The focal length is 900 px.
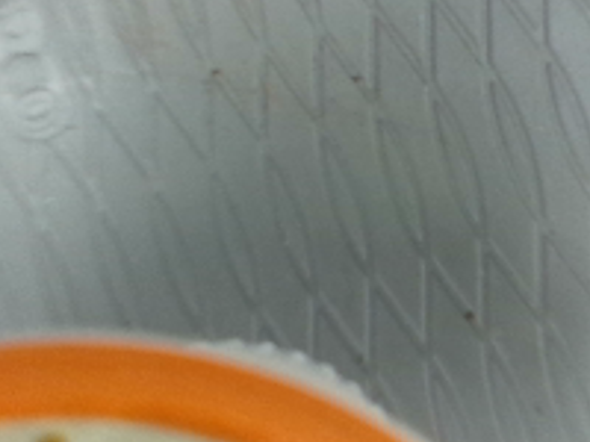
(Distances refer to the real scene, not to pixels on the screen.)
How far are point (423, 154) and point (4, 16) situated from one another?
74 millimetres

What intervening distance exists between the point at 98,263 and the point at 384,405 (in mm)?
54

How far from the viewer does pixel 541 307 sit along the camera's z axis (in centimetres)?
14.9

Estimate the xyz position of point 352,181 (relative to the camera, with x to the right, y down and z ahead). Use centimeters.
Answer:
(1.0, -0.7, 15.2)

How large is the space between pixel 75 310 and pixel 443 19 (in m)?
0.079

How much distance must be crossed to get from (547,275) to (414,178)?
0.090ft

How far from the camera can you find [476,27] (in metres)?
0.149

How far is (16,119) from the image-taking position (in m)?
0.157

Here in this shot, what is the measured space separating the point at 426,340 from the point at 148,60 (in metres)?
0.066

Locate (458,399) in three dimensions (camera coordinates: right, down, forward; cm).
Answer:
(2.7, 3.0, 15.1)

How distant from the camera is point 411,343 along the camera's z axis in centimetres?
15.2

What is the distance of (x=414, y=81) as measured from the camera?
150 mm

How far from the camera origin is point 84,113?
15.6 cm

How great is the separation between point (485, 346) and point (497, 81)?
45 mm

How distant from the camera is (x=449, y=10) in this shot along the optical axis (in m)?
0.149

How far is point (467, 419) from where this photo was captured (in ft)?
0.495

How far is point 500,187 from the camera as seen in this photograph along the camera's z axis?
0.149 meters

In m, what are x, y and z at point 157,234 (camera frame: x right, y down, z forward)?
(-0.023, 0.002, 0.156)
